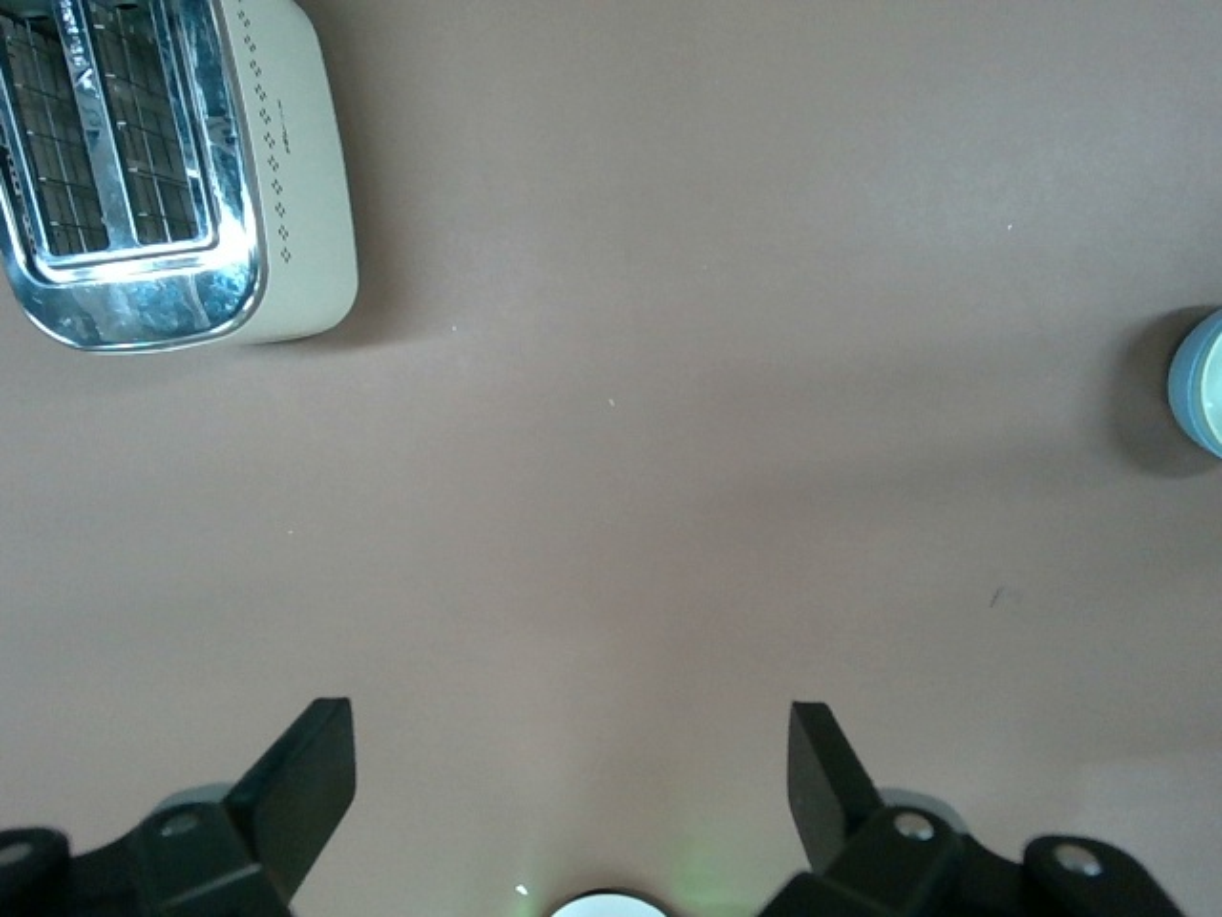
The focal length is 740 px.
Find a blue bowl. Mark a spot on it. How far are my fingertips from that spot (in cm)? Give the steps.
Where the fingertips would meet: pixel (570, 746), depth ~ 16.4 cm
Blue bowl: pixel (1194, 386), depth ~ 53.6 cm
Forward = object depth - fingertip depth = 53.6 - 16.4 = 37.2 cm
Right of the fingertips ~ 43.2 cm
Down from the fingertips ~ -12.1 cm
Distance = sqrt(forward**2 + right**2 + down**2) = sqrt(37.2**2 + 43.2**2 + (-12.1)**2) = 58.3 cm
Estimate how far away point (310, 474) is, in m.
0.62
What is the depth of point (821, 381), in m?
0.60
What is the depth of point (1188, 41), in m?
0.54
